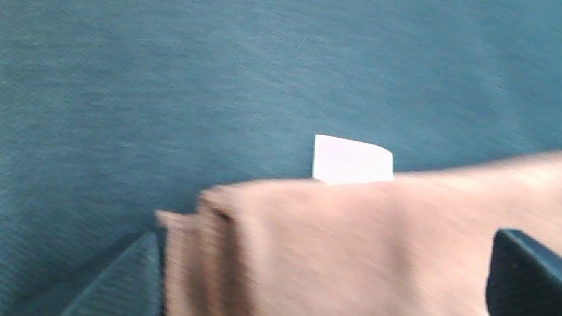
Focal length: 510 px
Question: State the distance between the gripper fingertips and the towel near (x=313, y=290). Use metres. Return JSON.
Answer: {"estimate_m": 0.051}

